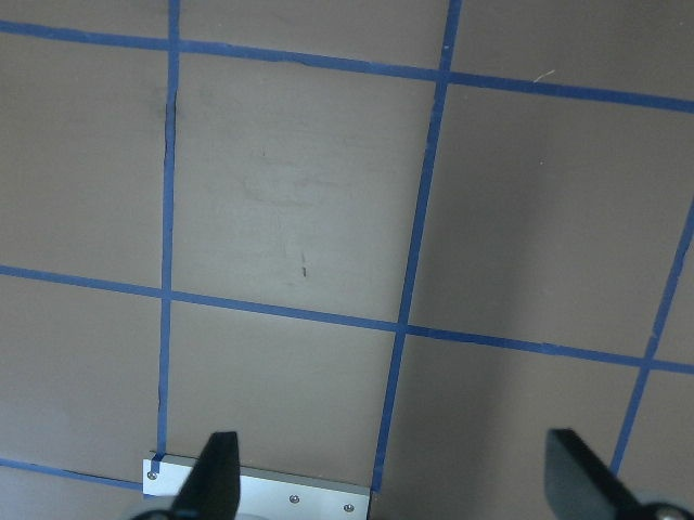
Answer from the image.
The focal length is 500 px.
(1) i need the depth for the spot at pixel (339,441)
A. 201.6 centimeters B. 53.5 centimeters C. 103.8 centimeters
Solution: B
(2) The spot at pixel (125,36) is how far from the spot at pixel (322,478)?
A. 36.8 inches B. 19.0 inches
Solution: B
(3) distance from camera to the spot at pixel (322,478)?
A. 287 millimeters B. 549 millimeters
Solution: B
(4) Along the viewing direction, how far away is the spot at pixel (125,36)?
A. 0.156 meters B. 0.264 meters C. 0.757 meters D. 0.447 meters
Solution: D
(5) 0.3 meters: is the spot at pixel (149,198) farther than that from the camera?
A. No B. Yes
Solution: B
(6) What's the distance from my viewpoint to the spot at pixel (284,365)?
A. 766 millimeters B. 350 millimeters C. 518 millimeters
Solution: C
